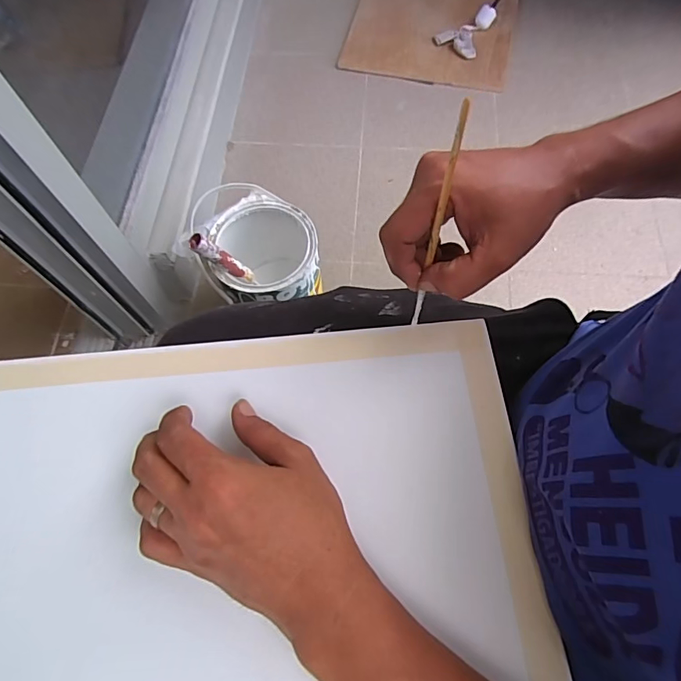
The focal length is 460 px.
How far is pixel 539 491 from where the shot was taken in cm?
28.5

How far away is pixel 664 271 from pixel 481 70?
63.5 cm

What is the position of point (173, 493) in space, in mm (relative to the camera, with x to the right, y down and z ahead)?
(-95, 87, 260)

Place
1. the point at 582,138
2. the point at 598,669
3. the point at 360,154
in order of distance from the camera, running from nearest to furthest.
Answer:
1. the point at 598,669
2. the point at 582,138
3. the point at 360,154

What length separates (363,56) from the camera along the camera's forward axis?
3.643ft

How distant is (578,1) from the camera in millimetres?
1200

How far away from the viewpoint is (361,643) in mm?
228

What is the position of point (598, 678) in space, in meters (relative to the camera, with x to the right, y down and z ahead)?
(0.149, 0.195, 0.265)

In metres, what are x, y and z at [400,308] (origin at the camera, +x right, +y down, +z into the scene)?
(0.052, -0.028, 0.403)

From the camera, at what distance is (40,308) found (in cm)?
91.6

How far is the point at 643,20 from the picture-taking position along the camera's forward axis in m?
1.17

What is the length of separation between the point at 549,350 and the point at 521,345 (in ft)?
0.11

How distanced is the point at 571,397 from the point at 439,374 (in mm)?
99

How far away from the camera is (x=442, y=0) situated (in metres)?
1.26

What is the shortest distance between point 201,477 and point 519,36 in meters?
1.33

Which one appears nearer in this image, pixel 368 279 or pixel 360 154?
pixel 368 279

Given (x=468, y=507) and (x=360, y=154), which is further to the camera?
(x=360, y=154)

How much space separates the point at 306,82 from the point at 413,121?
296 millimetres

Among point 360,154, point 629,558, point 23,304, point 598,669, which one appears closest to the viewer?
point 629,558

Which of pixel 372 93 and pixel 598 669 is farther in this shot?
pixel 372 93

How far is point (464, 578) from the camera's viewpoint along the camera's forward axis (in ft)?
0.98

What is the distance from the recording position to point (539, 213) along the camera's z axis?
28.8cm

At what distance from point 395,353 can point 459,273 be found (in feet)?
0.30
